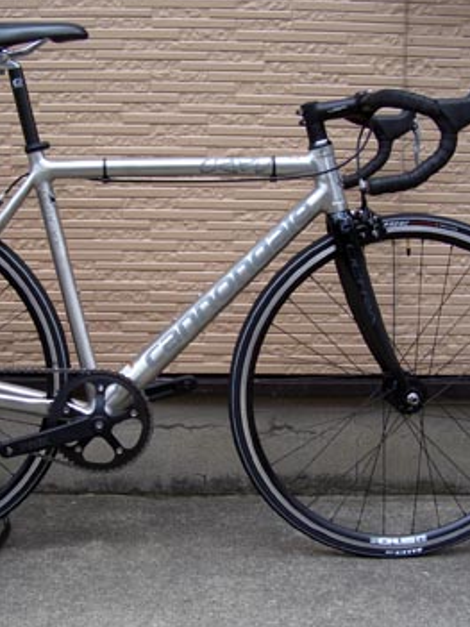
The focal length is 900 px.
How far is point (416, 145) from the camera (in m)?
1.835
